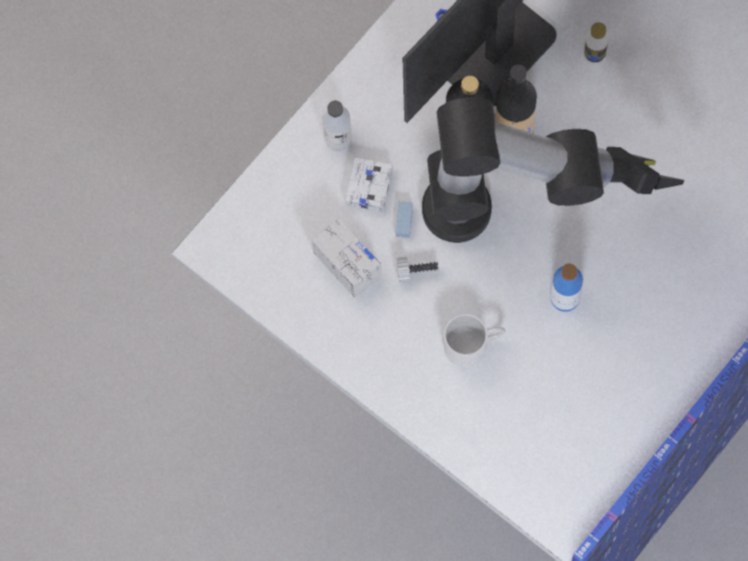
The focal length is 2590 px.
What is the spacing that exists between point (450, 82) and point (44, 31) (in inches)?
53.89

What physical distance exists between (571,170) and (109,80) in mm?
1691

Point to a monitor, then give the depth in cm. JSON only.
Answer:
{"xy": [473, 48], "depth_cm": 491.3}

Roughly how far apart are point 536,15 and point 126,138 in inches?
49.62

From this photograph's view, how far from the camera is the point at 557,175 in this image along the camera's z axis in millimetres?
4609

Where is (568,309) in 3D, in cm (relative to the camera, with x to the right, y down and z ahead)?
(36.4, 5.3, 485.1)

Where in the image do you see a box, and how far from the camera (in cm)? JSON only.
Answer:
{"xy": [368, 184], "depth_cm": 492.3}

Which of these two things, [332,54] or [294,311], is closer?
[294,311]

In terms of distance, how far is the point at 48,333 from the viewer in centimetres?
578.6

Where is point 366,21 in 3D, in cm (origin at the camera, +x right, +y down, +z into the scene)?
(-1.6, -59.8, 600.0)

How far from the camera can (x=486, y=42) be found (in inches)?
194.62

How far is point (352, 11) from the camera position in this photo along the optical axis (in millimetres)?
6009

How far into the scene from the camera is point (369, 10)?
600.8cm

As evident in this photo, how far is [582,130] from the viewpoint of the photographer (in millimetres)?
4630

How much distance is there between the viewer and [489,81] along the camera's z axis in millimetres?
5002

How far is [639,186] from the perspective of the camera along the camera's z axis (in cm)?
472.7

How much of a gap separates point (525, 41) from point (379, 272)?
0.554 metres

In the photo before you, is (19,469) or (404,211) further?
(19,469)

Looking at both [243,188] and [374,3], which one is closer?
[243,188]
